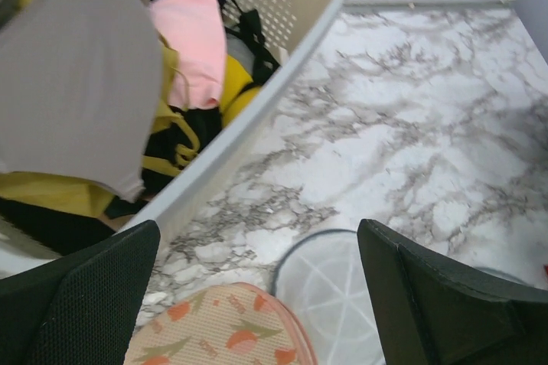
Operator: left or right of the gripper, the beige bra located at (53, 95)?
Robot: For the beige bra located at (53, 95), it's left.
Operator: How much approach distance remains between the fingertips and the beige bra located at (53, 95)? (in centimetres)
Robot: Around 9.7 centimetres forward.
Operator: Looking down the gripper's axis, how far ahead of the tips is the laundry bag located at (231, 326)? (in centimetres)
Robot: Around 1.8 centimetres forward.
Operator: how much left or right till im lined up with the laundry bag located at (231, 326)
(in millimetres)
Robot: 33 millimetres left.
